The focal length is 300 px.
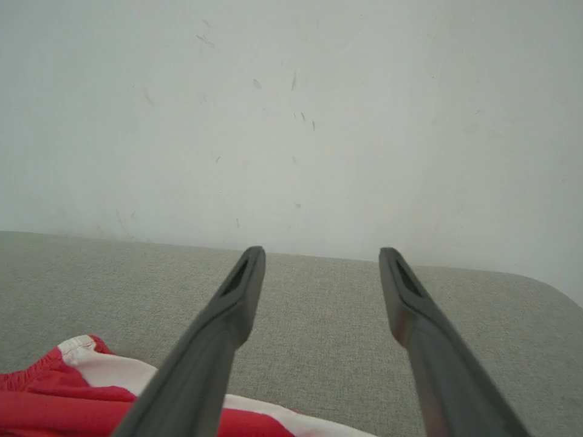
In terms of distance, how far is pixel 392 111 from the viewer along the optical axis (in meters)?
0.477

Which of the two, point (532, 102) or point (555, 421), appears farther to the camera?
point (532, 102)

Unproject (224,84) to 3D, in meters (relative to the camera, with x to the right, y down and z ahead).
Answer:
(-0.111, -0.223, 0.509)

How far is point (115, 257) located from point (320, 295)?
1.014ft

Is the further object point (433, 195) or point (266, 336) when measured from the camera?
point (433, 195)

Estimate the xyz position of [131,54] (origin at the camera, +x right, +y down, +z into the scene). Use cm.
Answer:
(-26.6, -27.4, 51.8)

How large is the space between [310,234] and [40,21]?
59.9 centimetres

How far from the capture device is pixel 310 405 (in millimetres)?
238

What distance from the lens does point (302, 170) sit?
55.3 centimetres

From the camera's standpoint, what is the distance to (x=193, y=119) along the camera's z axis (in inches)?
21.59

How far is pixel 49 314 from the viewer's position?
1.099 feet

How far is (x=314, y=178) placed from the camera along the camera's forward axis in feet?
1.823

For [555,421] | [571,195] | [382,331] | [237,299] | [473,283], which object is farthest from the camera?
[571,195]

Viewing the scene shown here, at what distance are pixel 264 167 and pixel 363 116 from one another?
19.9 centimetres

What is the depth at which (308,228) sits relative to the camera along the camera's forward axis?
0.605 metres

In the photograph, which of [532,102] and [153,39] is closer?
[532,102]

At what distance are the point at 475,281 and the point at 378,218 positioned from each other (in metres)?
0.204

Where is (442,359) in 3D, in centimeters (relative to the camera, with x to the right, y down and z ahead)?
(3.2, 3.0, 6.0)

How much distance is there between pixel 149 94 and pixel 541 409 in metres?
0.671

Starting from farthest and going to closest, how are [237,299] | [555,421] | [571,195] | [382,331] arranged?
[571,195] → [382,331] → [555,421] → [237,299]

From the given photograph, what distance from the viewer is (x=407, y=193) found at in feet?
1.752

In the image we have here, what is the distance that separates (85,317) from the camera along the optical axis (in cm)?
33.1

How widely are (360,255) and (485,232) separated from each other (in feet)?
0.801
